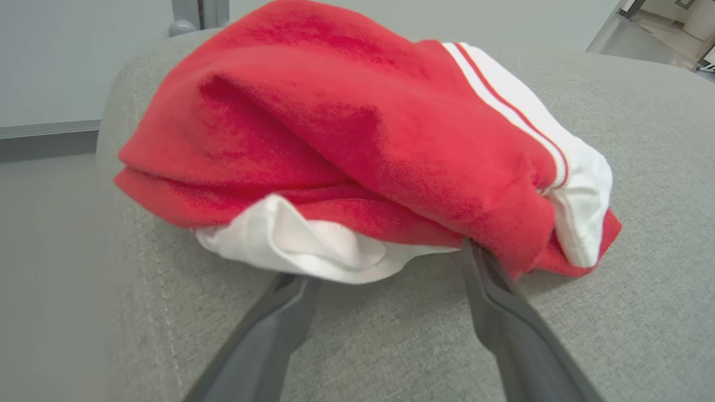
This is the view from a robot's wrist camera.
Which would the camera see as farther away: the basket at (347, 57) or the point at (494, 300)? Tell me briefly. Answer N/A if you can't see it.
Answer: N/A
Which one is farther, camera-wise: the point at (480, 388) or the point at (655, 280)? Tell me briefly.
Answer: The more distant is the point at (655, 280).
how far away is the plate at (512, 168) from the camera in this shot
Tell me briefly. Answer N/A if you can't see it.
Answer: N/A
